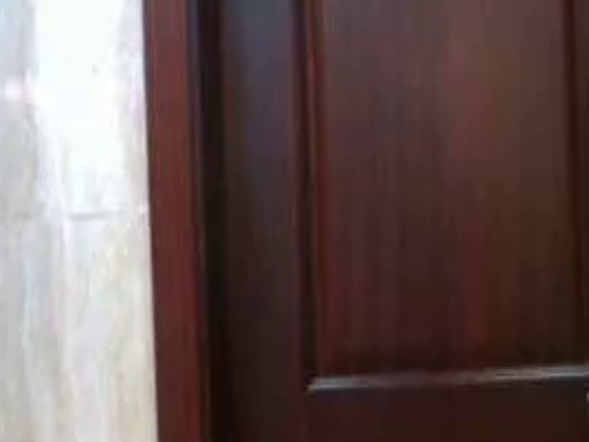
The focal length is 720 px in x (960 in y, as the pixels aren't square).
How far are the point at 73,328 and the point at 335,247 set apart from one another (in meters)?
0.39

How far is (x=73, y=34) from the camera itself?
110.4cm

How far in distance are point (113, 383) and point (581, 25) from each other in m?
0.78

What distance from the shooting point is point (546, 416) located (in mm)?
1006

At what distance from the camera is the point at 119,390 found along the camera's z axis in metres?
1.02

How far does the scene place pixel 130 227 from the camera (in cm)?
105.1

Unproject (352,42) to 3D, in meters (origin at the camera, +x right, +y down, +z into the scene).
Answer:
(0.088, -0.198, 1.103)

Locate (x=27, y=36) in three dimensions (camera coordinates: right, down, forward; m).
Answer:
(-0.393, -0.200, 1.116)

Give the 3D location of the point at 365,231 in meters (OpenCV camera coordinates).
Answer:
(0.107, 0.014, 1.075)

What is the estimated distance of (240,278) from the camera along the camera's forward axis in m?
1.10

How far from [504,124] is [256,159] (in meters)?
0.37

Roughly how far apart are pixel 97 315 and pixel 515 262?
2.002 ft

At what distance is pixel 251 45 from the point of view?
3.696 feet

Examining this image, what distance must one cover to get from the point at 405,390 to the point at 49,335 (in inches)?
20.58

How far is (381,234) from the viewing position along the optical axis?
42.17 inches

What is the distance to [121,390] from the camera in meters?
1.02

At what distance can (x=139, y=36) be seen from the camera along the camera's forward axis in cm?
108.7

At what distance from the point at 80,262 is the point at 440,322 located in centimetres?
53.0
